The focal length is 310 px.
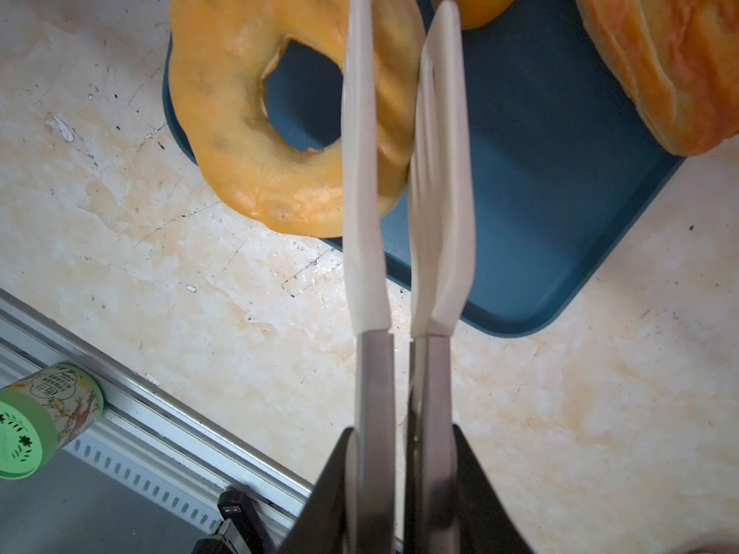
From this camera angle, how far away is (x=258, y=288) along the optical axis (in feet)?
0.783

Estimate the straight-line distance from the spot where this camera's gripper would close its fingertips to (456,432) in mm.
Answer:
27

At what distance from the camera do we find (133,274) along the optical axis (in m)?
0.258

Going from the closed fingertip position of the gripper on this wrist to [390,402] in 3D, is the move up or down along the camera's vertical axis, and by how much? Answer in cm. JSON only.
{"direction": "up", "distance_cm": 2.2}

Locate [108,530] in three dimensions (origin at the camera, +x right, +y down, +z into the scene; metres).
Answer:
(-0.288, 0.264, 0.379)

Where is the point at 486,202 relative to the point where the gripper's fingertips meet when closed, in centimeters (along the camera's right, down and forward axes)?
(6.3, -9.0, 8.4)

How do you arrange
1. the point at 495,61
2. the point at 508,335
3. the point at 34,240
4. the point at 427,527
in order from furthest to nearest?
the point at 34,240
the point at 508,335
the point at 495,61
the point at 427,527

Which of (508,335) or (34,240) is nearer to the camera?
(508,335)

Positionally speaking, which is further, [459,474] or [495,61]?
[495,61]

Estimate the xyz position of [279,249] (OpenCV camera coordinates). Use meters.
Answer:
(-0.061, -0.019, 0.224)

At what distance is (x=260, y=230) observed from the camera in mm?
223

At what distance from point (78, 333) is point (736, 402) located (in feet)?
1.673

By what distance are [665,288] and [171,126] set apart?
31.6 centimetres

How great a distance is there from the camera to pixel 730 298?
17.1cm

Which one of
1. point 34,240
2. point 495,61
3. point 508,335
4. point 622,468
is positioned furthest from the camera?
point 34,240

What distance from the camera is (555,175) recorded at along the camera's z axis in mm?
166

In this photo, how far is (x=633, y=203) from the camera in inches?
6.26

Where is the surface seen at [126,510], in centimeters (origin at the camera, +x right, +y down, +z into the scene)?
(-25.6, 23.2, 36.0)

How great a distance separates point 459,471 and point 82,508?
489 millimetres

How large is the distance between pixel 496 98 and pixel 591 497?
29.2 centimetres

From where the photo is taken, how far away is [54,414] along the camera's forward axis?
27.0cm

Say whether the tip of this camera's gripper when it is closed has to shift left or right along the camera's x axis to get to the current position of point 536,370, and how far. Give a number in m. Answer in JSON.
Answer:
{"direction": "right", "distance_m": 0.112}

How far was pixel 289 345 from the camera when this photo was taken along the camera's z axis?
0.250m

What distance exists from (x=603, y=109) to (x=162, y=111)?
10.27 inches

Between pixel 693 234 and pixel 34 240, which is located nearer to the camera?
pixel 693 234

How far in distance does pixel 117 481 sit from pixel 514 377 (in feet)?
1.323

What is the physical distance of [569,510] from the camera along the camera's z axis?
9.81 inches
